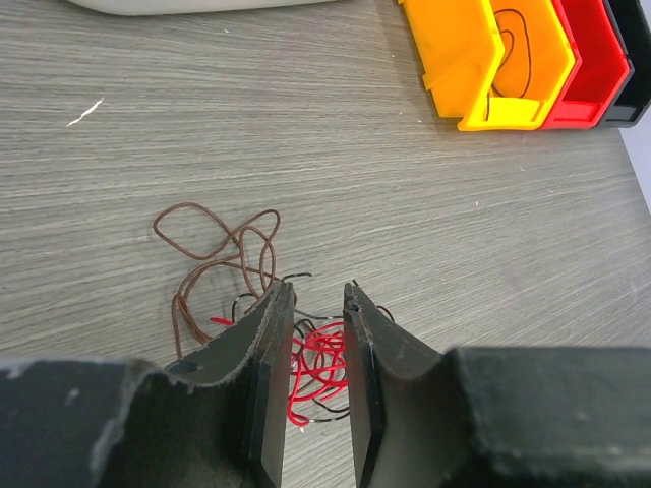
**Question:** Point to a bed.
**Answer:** not in this picture

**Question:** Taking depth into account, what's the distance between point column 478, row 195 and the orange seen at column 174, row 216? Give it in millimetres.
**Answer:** no orange visible

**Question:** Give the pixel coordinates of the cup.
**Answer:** not in the image

